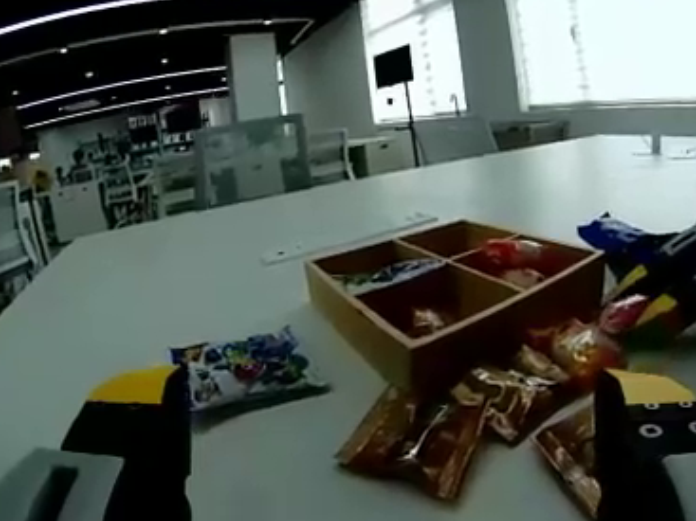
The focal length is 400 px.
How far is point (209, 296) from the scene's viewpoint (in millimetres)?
471

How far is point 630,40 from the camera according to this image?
67.49 inches

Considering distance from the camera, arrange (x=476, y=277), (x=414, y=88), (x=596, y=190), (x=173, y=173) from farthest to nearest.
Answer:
(x=414, y=88) > (x=173, y=173) > (x=596, y=190) > (x=476, y=277)

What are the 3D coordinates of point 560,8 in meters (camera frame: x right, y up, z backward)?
(1.475, 1.716, -2.066)

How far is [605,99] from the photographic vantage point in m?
2.052

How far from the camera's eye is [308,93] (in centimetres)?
582.1

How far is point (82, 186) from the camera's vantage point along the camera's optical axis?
4.368 m

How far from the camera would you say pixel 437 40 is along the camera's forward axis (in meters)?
3.288

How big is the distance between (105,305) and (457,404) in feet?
1.505

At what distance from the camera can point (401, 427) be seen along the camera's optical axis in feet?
0.673

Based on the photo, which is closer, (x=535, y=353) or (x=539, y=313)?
(x=535, y=353)

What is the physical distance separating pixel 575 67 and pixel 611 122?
48.2 cm

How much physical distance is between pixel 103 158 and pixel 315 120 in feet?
11.431

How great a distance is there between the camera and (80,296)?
0.499 metres

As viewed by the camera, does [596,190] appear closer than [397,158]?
Yes

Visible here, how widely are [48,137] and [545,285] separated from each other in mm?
7292

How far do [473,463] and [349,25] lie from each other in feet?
17.130

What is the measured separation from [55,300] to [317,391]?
0.474 m

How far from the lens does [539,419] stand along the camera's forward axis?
7.82 inches

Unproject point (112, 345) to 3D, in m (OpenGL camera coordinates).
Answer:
(-0.244, -0.098, -0.356)

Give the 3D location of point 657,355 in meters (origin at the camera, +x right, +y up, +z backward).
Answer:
(0.214, -0.080, -0.216)

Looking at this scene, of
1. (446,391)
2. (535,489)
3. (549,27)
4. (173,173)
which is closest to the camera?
(535,489)

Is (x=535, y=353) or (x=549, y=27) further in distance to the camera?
(x=549, y=27)
